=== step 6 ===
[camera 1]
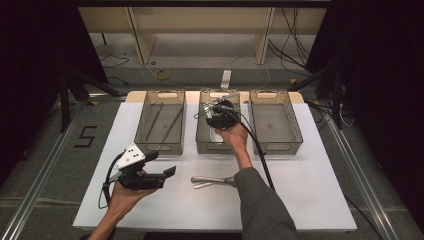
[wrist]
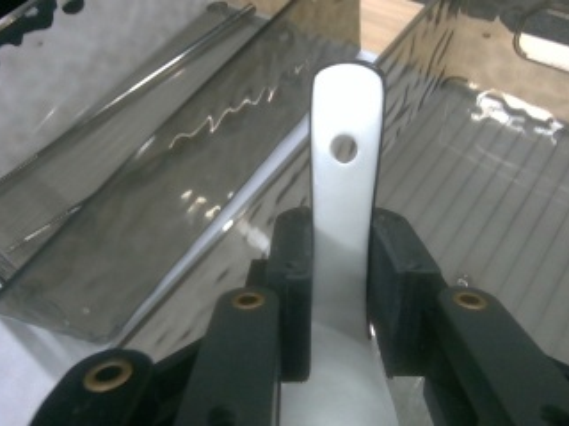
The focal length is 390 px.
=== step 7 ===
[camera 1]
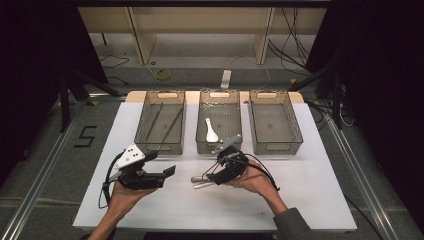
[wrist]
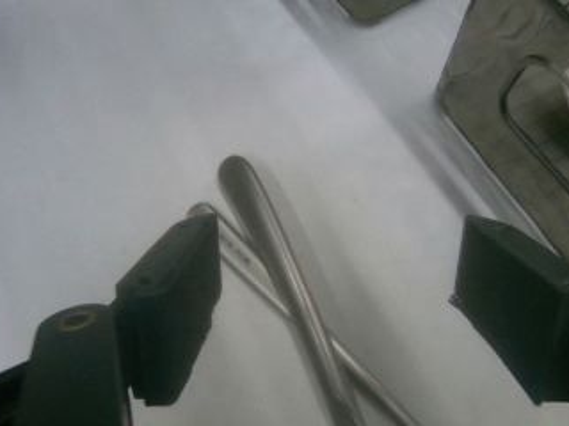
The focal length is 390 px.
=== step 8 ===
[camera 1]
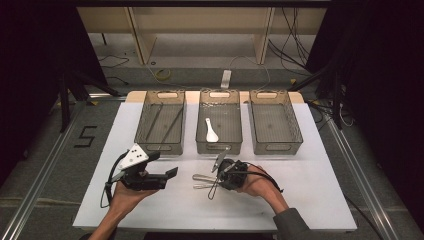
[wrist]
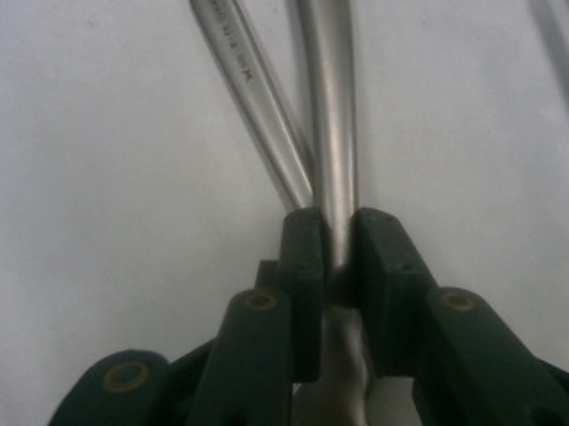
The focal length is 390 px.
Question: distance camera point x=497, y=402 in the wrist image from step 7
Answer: Depth: 13.9 cm.

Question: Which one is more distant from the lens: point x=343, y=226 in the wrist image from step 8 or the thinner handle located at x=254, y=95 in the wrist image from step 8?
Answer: That's the thinner handle located at x=254, y=95 in the wrist image from step 8.

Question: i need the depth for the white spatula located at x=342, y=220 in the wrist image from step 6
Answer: Around 7.9 cm.

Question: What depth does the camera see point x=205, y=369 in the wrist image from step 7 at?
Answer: About 15.3 cm from the camera.

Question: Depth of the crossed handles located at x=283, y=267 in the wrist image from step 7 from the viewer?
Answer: It's 16.1 cm away.

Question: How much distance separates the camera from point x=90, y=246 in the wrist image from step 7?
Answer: About 17.6 cm.

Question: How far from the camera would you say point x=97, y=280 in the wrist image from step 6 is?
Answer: It's about 17.4 cm away.

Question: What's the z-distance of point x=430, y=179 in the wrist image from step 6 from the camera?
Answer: It's 21.7 cm away.

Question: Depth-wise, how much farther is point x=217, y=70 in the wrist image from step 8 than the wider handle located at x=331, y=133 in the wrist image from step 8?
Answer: Around 2.3 cm deeper.

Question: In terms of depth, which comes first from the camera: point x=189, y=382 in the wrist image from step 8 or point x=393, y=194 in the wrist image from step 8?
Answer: It looks like point x=189, y=382 in the wrist image from step 8 is nearer.

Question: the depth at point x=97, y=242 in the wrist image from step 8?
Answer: 11.6 cm from the camera.

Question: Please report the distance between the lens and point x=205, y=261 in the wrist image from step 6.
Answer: Around 13.6 cm.

